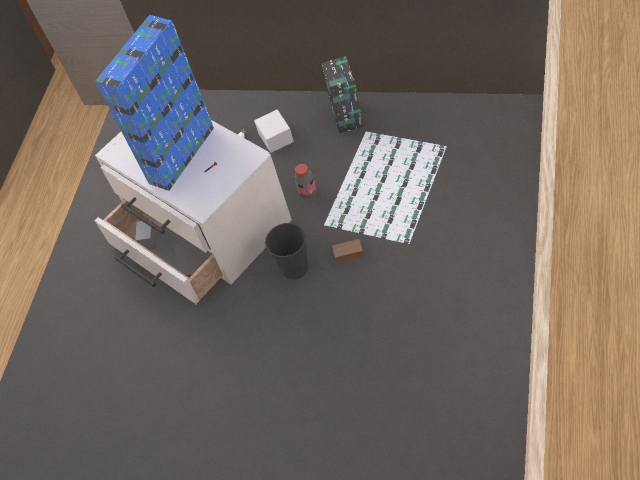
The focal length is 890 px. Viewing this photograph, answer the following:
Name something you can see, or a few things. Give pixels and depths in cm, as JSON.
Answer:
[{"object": "bottle", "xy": [304, 181], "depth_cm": 209.0}]

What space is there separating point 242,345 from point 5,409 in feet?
1.770

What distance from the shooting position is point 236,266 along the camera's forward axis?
2.018 metres

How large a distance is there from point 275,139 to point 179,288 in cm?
46.8

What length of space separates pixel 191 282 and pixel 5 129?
5.634 ft

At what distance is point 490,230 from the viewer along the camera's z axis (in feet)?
6.575

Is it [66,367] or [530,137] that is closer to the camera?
[66,367]

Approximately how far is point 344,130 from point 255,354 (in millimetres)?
643

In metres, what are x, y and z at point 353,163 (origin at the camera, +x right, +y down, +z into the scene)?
(0.082, -0.188, 2.179)

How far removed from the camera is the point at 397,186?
2117 millimetres

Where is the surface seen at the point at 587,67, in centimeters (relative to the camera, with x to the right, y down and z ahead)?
(96.1, -62.0, 318.8)

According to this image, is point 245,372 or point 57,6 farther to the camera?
point 57,6

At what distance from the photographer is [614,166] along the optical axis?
2.926 meters

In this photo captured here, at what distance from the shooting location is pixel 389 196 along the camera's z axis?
210.4cm

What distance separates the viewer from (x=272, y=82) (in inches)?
104.55

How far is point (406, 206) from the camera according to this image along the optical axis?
2.080 metres

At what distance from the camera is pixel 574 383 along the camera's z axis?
252.6 centimetres

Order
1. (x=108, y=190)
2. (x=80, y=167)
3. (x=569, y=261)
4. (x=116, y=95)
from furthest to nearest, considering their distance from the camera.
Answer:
1. (x=80, y=167)
2. (x=569, y=261)
3. (x=108, y=190)
4. (x=116, y=95)
